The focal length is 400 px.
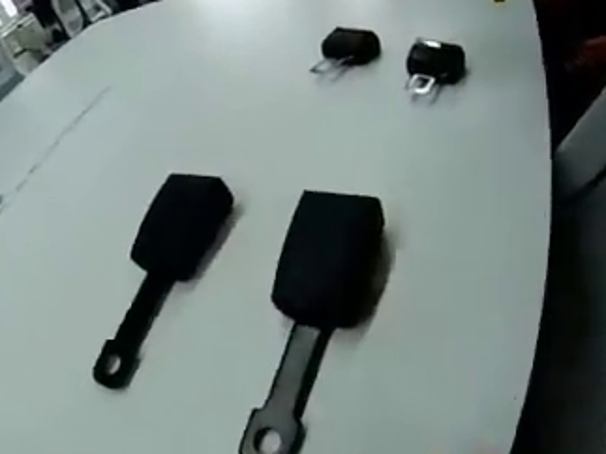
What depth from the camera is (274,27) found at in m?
0.485

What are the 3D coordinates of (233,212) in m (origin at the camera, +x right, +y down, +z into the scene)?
(-0.049, -0.010, 0.283)

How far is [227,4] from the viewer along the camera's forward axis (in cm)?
61.3

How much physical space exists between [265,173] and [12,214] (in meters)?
0.319

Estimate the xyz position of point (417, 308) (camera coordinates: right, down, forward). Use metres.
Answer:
(0.063, 0.043, 0.209)

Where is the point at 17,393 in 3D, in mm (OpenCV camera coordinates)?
(-215, 121, 225)

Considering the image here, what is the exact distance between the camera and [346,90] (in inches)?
13.71

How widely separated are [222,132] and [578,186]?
0.296 metres

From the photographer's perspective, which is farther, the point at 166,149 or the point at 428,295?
the point at 166,149

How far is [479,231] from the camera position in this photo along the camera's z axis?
230mm

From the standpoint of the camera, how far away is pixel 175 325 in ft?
0.769

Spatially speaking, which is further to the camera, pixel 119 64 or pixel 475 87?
pixel 119 64

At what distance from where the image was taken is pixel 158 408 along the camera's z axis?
20.1 cm

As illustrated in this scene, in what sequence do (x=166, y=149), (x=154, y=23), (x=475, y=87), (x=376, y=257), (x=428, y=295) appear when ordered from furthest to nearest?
1. (x=154, y=23)
2. (x=166, y=149)
3. (x=475, y=87)
4. (x=376, y=257)
5. (x=428, y=295)

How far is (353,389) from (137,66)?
1.776 ft

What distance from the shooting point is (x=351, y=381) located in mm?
191

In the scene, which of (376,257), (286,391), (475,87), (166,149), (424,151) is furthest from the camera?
(166,149)

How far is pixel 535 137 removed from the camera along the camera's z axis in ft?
0.880

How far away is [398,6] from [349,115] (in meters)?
0.258

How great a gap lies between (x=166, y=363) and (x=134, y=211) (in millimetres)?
146

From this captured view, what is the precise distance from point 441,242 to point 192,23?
1.864ft

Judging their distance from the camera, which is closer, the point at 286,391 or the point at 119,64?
the point at 286,391

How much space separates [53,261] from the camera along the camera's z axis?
303 mm
